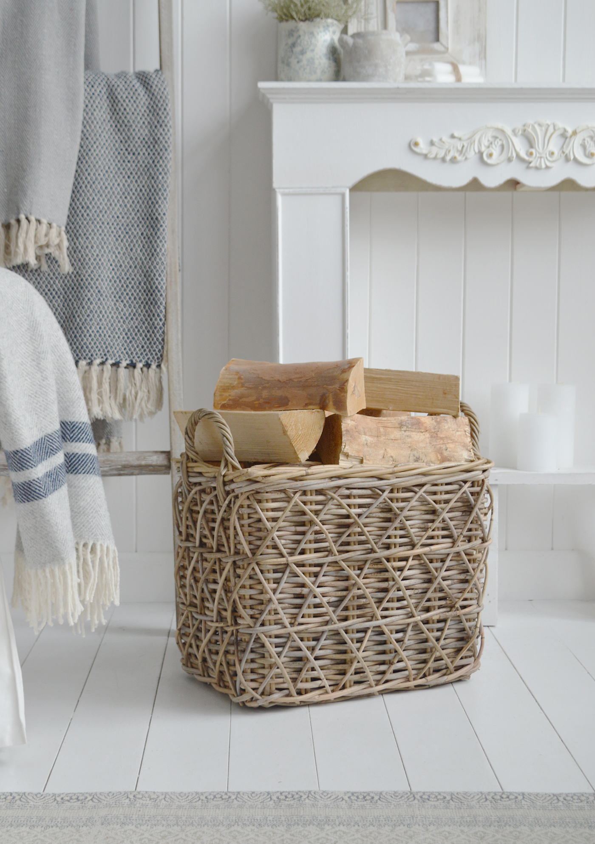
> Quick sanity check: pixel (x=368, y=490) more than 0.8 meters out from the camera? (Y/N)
Y
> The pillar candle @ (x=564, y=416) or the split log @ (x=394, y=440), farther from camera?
pillar candle
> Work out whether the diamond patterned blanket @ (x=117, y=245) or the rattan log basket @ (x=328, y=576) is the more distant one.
diamond patterned blanket
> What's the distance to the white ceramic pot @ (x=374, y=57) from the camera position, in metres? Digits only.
2.18
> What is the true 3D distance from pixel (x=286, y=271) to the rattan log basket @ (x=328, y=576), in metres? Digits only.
0.62
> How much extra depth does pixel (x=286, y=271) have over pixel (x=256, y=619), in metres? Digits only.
0.35
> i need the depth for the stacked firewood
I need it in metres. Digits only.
1.94
